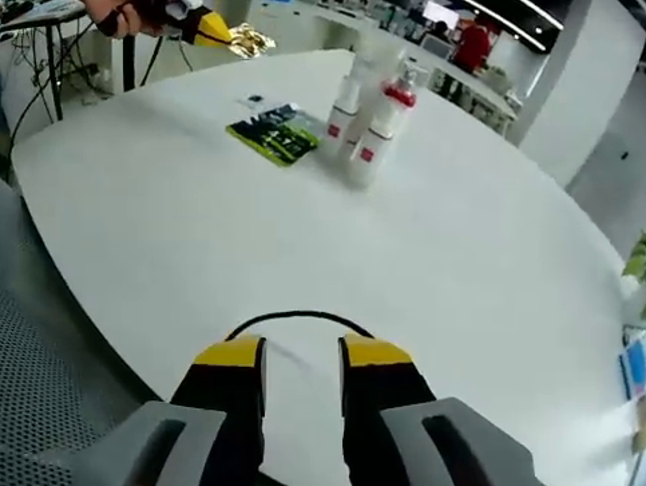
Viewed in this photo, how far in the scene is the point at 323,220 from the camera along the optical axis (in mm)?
296

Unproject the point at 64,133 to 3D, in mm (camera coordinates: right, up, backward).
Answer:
(-356, 142, -246)

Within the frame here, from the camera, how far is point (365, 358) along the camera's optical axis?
0.294 feet

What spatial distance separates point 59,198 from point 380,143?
0.360 m

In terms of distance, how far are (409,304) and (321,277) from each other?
3.59 inches

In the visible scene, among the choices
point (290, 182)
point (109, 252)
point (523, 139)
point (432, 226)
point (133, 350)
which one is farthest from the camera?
point (523, 139)

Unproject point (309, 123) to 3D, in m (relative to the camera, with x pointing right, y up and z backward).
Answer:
(-0.019, 0.186, -0.417)

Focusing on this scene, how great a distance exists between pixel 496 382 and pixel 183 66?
2.900m

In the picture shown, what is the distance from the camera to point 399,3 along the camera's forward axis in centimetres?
369.4

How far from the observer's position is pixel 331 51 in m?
0.847

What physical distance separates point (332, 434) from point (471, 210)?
1.270 feet

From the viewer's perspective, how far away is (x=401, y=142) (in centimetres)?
48.9

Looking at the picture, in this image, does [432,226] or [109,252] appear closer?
[109,252]

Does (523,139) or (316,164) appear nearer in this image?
(316,164)

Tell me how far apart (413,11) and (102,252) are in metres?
5.977

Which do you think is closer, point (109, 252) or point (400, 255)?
point (109, 252)

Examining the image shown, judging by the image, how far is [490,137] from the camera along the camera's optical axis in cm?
80.7

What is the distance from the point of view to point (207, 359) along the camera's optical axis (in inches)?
3.35

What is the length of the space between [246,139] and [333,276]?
0.216 meters

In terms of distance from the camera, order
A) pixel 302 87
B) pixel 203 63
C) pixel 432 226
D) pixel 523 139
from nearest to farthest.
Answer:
pixel 432 226, pixel 302 87, pixel 523 139, pixel 203 63

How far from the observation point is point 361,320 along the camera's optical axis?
0.236 metres

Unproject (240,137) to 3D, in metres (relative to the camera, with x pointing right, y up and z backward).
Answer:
(-0.109, 0.139, -0.344)

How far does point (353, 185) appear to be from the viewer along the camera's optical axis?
1.142 ft
